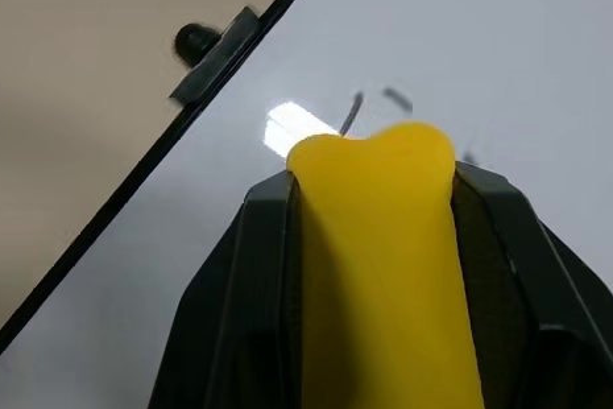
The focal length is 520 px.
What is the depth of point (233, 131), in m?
0.135
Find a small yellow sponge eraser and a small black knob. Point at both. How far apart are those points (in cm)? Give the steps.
Small yellow sponge eraser: at (388, 350), depth ≈ 8.5 cm
Small black knob: at (194, 40), depth ≈ 14.4 cm
Difference across the image ≈ 7.7 cm
Depth difference = 14.4 - 8.5 = 5.9 cm
Distance = √(difference across the image² + depth difference²) = √(7.7² + 5.9²) = 9.7 cm
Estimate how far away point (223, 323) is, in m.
0.062
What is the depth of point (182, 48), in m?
0.145
